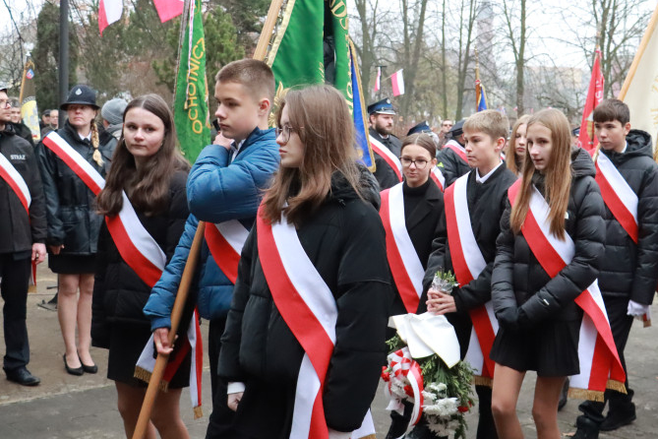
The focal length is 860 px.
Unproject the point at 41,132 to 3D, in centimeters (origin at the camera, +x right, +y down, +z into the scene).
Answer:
(-634, -192, 1945)

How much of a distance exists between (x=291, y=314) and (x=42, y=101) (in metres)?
26.9

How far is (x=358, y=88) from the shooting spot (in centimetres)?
479

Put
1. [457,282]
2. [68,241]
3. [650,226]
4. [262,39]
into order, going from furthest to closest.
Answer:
[68,241], [650,226], [457,282], [262,39]

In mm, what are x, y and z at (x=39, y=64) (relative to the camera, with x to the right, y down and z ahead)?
(-9068, -4859, 27674)

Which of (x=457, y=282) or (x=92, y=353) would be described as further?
(x=92, y=353)

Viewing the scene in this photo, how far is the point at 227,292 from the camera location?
365cm

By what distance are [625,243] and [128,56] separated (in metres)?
27.3

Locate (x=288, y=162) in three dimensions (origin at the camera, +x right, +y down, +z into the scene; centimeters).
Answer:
(-14, -20, 303)

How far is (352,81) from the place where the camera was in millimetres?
4897

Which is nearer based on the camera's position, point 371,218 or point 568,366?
point 371,218

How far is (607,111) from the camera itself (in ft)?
19.6

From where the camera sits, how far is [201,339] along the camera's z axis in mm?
4131

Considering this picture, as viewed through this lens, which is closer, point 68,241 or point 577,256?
point 577,256

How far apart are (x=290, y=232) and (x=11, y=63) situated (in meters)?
29.3

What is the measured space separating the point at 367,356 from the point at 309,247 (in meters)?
0.43

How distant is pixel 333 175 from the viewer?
3013 mm

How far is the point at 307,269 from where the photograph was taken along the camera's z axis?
2969mm

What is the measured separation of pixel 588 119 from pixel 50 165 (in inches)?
240

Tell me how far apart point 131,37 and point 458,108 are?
37.7 feet

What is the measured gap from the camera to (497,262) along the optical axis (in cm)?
446

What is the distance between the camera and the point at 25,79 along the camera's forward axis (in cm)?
1656

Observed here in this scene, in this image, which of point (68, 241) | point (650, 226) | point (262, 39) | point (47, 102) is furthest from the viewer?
point (47, 102)
